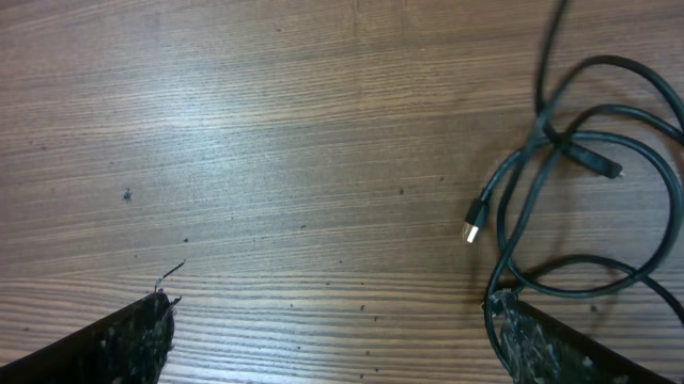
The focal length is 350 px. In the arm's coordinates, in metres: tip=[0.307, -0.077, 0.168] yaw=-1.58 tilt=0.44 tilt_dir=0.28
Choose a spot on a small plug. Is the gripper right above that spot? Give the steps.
Small plug: at (476, 218)
Going straight down, the gripper lands at: (372, 228)
Error right in the picture: about 0.077 m
Error up in the picture: about 0.010 m
Picture right, in the arm's axes = (cos(yaw), sin(yaw)) = (cos(-1.58), sin(-1.58)) = (-0.009, -1.000)
Picture up, in the arm's axes = (-sin(yaw), cos(yaw)) = (1.000, -0.009)
Move = error right * picture right + error up * picture up = 0.077 * (-0.009, -1.000) + 0.010 * (1.000, -0.009) = (0.009, -0.077) m
Target = tip + move = (0.307, -0.077) + (0.009, -0.077) = (0.316, -0.154) m
Distance to move = sqrt(0.009^2 + (-0.077)^2) = 0.078 m
Lined up (within 0.02 m)? 0.078 >= 0.02, so no
